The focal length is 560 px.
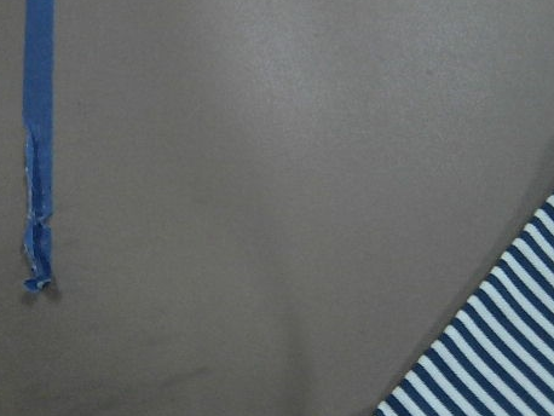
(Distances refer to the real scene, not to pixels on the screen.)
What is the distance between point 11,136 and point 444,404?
0.162m

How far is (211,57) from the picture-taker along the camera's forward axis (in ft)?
0.651

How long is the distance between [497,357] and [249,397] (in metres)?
0.077

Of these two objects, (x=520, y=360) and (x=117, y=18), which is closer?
(x=520, y=360)

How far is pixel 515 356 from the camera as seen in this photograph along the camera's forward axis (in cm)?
17.7

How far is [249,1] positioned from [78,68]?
66mm

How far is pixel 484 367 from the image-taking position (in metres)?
0.175

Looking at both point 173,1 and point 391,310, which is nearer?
point 391,310

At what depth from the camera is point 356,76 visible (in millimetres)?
201

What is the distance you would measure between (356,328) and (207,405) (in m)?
0.051

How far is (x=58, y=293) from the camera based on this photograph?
171mm

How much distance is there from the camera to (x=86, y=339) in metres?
0.168

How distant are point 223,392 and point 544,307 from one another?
0.105 metres

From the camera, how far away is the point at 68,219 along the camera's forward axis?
0.178 meters

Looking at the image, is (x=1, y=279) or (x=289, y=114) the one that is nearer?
(x=1, y=279)

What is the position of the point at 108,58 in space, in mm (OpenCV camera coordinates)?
(-59, -52, 195)

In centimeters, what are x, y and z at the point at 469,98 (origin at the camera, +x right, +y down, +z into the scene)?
(6.8, -3.9, 20.3)

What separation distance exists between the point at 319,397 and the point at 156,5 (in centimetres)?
14.6

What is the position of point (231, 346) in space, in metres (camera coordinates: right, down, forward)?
(-0.014, 0.043, 0.172)

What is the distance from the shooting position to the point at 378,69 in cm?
20.3

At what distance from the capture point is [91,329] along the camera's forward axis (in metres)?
0.169
